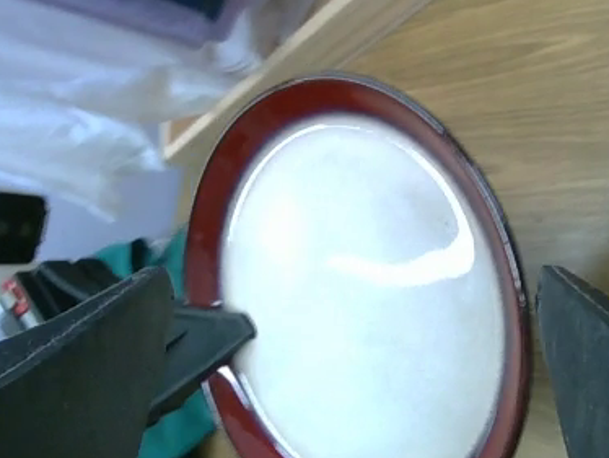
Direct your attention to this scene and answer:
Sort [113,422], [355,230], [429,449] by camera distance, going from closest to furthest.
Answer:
[113,422] < [429,449] < [355,230]

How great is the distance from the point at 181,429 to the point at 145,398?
56.2cm

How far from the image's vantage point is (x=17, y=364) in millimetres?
97

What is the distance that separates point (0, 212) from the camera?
36.8 centimetres

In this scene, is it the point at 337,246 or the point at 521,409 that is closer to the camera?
the point at 521,409

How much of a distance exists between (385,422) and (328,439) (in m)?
0.04

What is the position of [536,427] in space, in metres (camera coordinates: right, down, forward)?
(0.131, 0.112, 0.353)

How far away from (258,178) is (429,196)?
3.99 inches

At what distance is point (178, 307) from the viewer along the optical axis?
0.35m

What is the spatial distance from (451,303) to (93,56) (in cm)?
46.9

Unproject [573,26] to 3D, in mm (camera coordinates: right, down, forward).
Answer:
(164, -123, 369)

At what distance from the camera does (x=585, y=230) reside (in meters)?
0.34

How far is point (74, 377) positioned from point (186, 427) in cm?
59.3

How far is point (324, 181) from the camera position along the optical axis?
29.0 cm

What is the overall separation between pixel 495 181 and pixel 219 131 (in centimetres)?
37.2

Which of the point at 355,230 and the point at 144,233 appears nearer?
the point at 355,230

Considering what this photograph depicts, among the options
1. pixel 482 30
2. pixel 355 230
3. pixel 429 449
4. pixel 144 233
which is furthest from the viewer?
pixel 144 233

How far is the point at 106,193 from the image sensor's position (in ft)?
1.84

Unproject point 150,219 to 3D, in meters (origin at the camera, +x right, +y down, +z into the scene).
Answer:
(-0.198, -0.014, 0.862)

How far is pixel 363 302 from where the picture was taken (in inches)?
11.06

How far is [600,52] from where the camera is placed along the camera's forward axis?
351 mm

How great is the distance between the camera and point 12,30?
22.05 inches

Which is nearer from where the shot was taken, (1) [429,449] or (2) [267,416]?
(1) [429,449]
